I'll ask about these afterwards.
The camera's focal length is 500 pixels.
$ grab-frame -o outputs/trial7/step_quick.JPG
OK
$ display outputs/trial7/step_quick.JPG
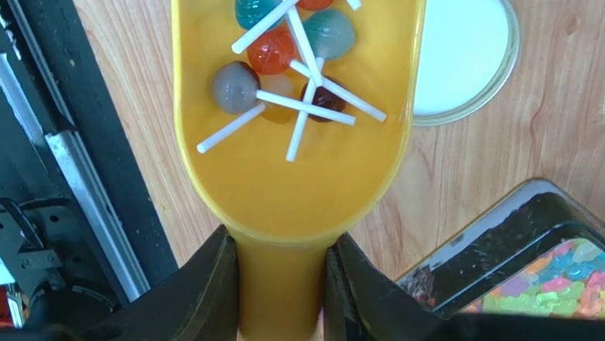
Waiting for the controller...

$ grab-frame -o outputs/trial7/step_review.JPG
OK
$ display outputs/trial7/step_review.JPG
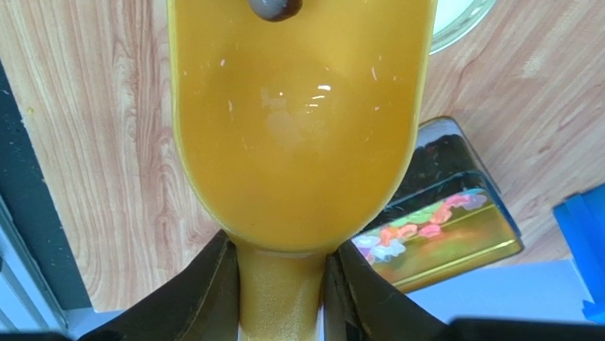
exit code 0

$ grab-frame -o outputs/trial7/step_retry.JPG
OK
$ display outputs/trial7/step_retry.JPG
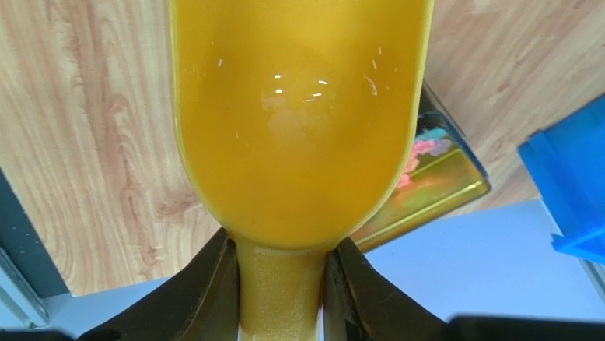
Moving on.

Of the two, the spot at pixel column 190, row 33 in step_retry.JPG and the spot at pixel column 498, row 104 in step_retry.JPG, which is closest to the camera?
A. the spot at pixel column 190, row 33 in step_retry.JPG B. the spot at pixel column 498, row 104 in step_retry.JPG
A.
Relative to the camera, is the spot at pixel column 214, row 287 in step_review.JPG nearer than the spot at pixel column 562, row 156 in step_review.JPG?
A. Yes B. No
A.
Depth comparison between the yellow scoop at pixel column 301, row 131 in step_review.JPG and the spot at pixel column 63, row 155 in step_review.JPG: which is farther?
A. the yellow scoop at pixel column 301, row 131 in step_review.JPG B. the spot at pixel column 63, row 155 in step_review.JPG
B.
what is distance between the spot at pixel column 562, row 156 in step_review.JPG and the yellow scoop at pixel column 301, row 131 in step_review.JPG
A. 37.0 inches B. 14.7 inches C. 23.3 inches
B.
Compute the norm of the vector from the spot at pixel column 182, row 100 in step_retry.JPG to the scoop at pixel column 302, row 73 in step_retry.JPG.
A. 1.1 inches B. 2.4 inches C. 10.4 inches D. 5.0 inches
A.
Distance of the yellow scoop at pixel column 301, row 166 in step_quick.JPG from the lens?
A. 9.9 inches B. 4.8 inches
B.
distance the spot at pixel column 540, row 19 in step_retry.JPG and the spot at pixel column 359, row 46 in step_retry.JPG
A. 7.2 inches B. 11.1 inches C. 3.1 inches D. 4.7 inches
B.
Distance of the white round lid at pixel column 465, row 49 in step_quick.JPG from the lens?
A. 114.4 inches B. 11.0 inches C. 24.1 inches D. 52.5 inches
B.
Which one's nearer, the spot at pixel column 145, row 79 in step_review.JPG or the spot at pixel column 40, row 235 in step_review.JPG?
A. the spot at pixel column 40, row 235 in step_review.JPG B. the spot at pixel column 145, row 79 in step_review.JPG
B.
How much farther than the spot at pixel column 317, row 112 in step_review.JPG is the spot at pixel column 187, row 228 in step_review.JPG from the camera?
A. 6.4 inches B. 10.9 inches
B.
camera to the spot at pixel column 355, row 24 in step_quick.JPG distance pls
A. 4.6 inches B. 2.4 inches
A.
